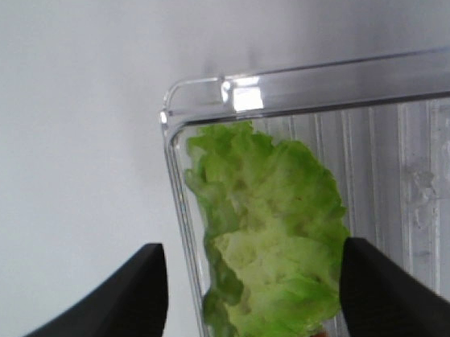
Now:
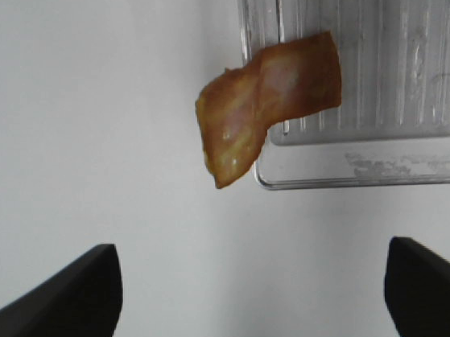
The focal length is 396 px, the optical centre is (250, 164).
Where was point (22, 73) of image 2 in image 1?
out of view
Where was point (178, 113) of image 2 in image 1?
out of view
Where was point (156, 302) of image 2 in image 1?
out of view
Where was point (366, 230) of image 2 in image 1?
out of view
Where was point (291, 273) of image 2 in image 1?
out of view
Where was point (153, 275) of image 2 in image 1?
out of view
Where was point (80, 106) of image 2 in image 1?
out of view
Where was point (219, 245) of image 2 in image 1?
out of view
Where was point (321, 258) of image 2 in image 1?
out of view
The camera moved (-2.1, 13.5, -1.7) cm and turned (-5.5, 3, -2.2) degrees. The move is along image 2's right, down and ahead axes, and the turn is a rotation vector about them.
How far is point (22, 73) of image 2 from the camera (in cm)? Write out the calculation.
Same point in image 1: out of view, so can't triangulate
Estimated depth ≈ 23.5 cm
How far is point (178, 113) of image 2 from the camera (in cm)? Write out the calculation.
Same point in image 1: out of view, so can't triangulate
Estimated depth ≈ 23.8 cm
